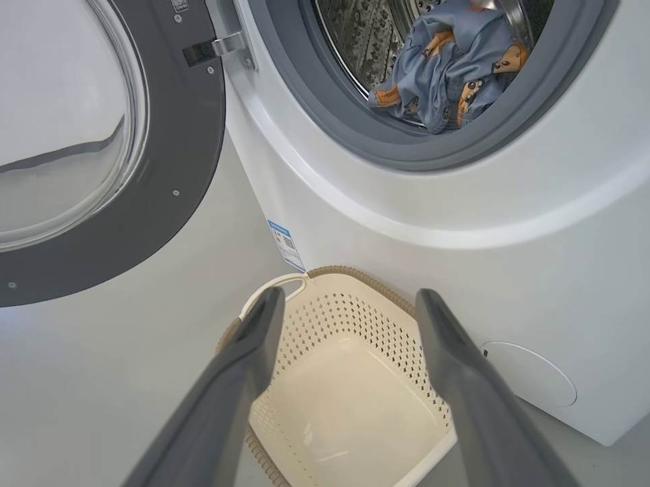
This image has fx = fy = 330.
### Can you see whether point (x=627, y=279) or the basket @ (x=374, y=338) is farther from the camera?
The basket @ (x=374, y=338) is the more distant one.

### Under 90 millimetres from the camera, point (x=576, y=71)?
no

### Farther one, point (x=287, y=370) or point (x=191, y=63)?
That's point (x=287, y=370).

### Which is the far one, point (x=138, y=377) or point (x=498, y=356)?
It would be point (x=138, y=377).

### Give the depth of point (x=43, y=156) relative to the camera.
Close to 359 millimetres.

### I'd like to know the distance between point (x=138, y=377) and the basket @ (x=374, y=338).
Somewhere around 407 millimetres.

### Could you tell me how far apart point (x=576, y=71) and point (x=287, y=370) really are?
Approximately 493 millimetres.

